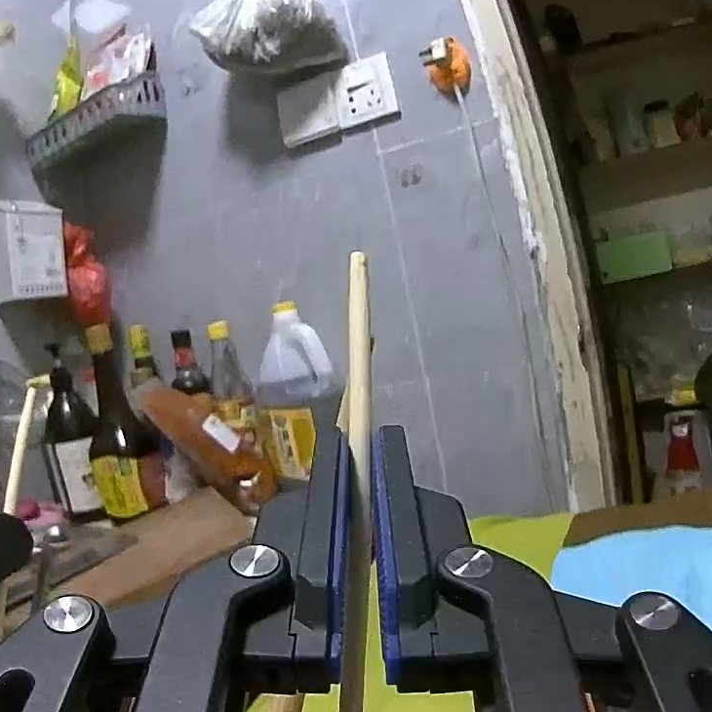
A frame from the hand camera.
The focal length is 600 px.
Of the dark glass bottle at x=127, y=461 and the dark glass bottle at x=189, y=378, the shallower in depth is the dark glass bottle at x=127, y=461.
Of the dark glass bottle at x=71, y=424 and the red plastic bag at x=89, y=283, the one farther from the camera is the red plastic bag.
